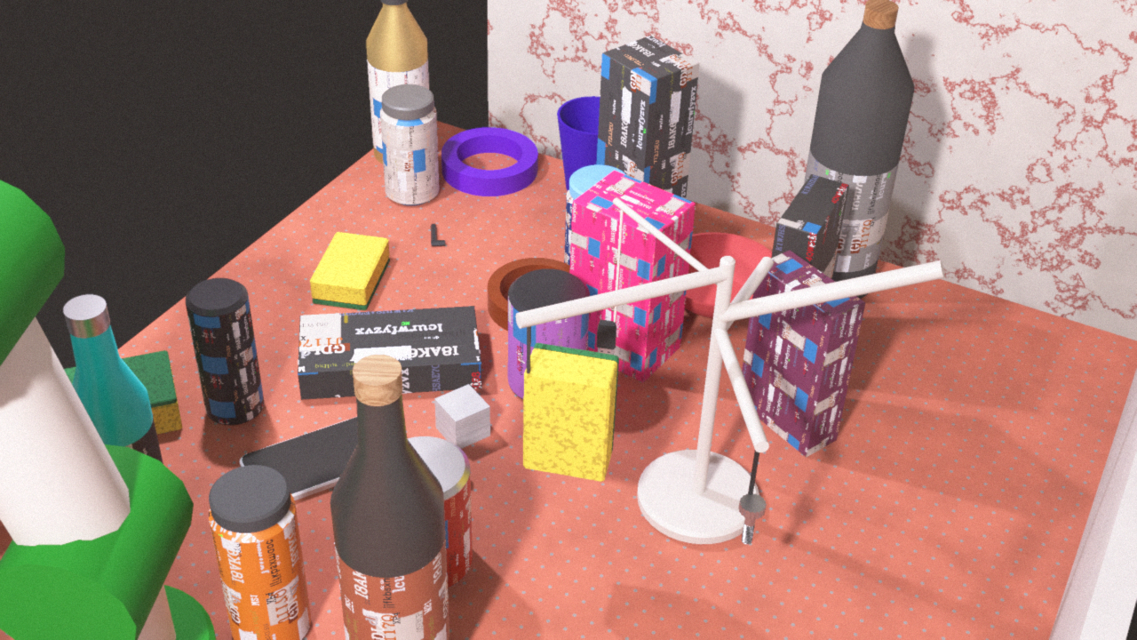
Question: please estimate depth for the block located at column 463, row 417
Answer: Looks like 47.1in.

Question: the roll of tape located at column 489, row 178, width
Answer: 4.3in or so.

Question: Please work out how wide the block located at column 463, row 417 is.
Answer: That'd be about 2.1in.

Question: I'd like the distance from the camera to the plug.
Answer: I'd say 45.7in.

